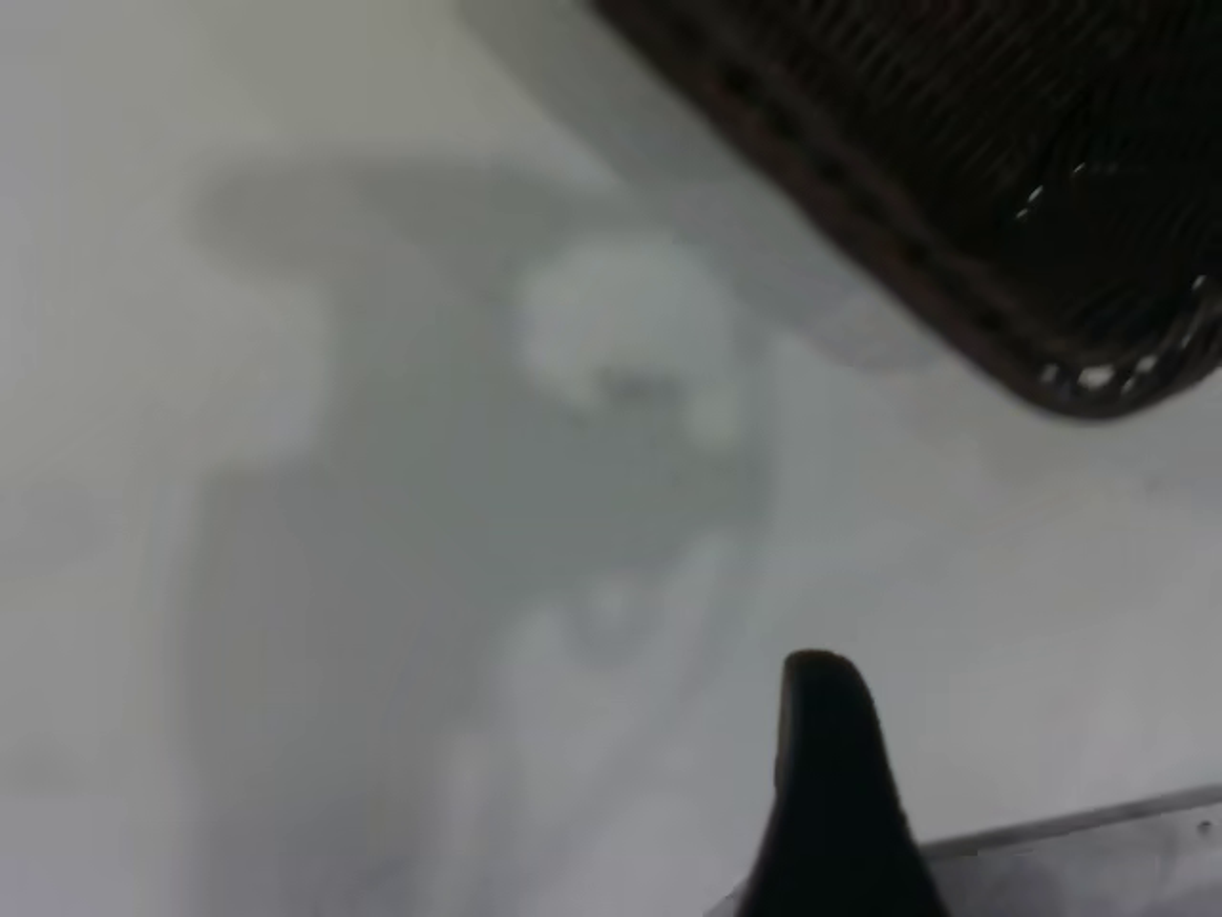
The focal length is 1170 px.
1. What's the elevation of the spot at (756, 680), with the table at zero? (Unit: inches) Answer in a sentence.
Its height is 0.0 in.
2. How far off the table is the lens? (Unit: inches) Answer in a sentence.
It's 13.0 in up.
